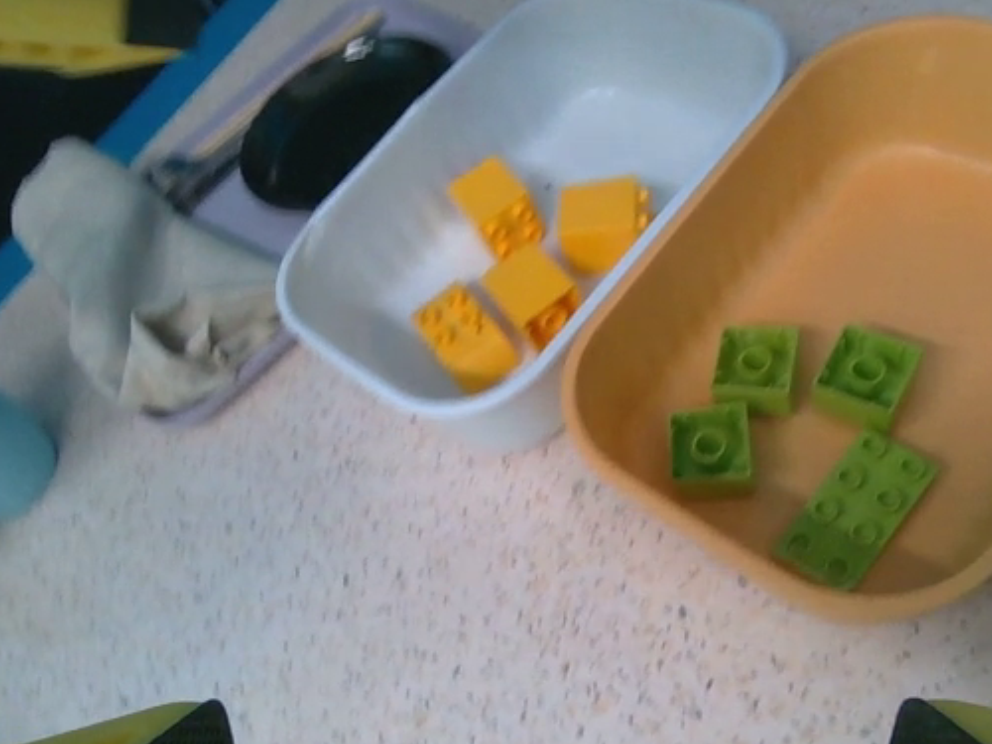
Is a small leftward camera yaw a good way to centre the small green brick at (711,449)?
=> no
Which image half, right or left, should the arm drop a lid in so it shares a side with the orange tub at (957,185)?
=> right
